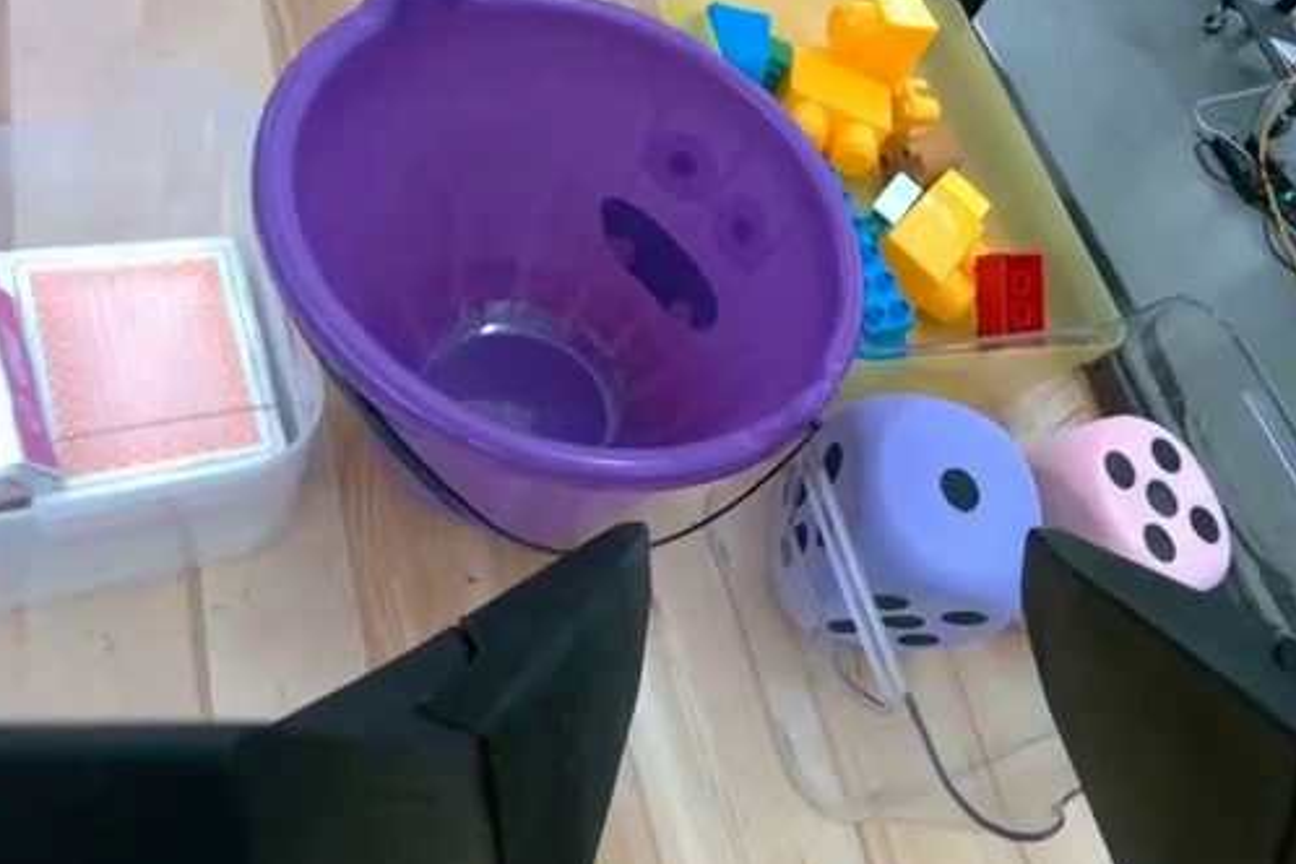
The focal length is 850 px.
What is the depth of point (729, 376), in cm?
30.7
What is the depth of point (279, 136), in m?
0.203
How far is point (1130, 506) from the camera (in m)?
0.346
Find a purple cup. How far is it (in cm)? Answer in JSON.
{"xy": [566, 269], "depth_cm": 34.6}
